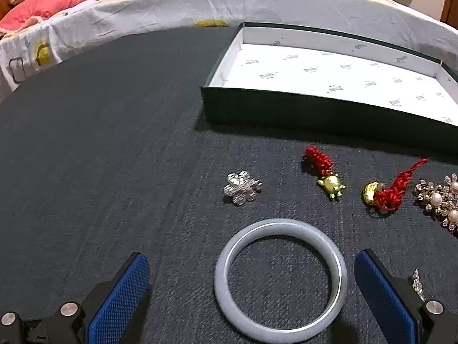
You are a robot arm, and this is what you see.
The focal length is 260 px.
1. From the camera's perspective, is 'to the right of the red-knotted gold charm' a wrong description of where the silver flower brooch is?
yes
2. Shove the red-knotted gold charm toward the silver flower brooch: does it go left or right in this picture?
left
